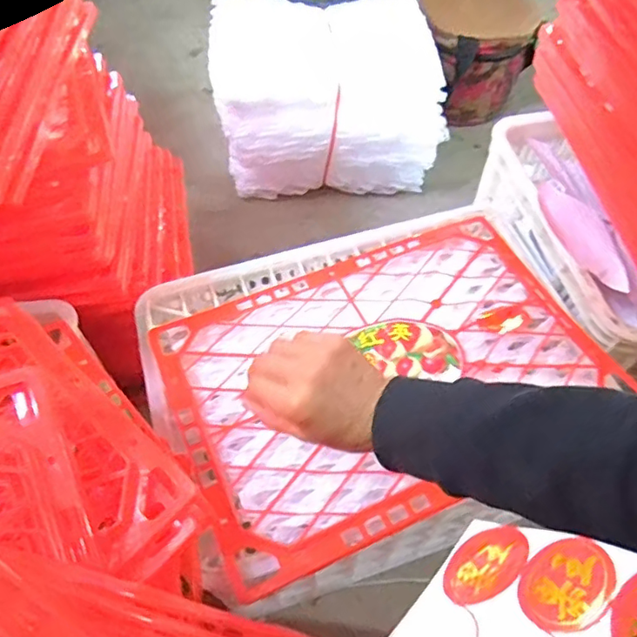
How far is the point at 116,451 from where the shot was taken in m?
0.436

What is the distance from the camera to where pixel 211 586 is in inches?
18.04

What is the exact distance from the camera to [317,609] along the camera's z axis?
70.2cm

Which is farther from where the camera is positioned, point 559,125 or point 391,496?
point 559,125

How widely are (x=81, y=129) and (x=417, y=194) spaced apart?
0.644 meters

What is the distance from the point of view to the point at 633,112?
54.0 cm

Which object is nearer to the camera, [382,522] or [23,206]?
[382,522]

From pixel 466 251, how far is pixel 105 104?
0.458 meters

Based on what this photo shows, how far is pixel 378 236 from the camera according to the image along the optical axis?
0.675m

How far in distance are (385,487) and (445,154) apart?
3.109ft

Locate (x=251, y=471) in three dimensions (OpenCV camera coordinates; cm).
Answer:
(-6.0, 13.7, 49.2)

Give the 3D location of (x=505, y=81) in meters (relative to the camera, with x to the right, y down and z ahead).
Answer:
(0.377, -0.478, 1.104)

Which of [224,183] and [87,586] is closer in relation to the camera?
[87,586]

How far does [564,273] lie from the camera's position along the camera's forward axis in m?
0.612

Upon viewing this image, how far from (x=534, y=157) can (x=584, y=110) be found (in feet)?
0.389

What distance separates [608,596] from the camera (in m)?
0.230

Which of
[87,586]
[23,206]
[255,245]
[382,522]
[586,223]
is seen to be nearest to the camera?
[87,586]

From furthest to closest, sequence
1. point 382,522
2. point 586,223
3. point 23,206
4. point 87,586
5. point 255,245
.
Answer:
1. point 255,245
2. point 586,223
3. point 23,206
4. point 382,522
5. point 87,586

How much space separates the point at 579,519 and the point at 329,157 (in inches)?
31.38

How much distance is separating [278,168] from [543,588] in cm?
89.4

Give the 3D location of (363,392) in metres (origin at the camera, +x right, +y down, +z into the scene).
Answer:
(0.032, 0.053, 0.390)

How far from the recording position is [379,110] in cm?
90.4

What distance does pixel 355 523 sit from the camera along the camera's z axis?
0.468 metres
